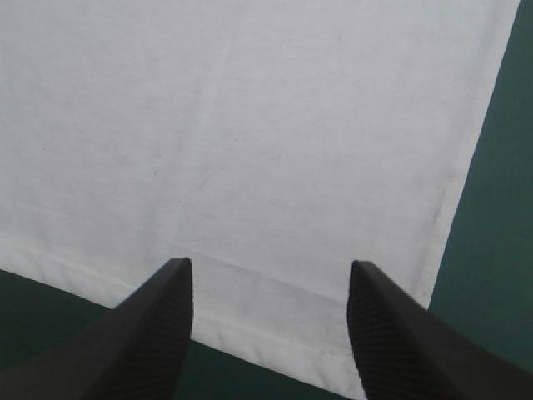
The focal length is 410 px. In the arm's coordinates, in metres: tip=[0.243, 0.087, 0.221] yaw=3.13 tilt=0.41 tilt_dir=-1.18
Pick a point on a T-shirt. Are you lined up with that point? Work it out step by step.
T-shirt: pixel (250, 125)
Spot straight below the gripper: (304, 235)
Gap right in the image: about -0.036 m
Gap up in the image: about 0.070 m
Image right, in the arm's axes = (cos(yaw), sin(yaw)) = (cos(3.13), sin(3.13)) = (-1.000, 0.012)
Image up, in the arm's axes = (-sin(yaw), cos(yaw)) = (-0.012, -1.000)
Move = gap right * image right + gap up * image up = -0.036 * (-1.000, 0.012) + 0.070 * (-0.012, -1.000) = (0.035, -0.070) m
Target = tip + move = (0.243, 0.087) + (0.035, -0.070) = (0.278, 0.017) m
Distance to move = sqrt(0.035^2 + (-0.070)^2) = 0.078 m
Lined up (within 0.02 m)? 0.078 >= 0.02, so no
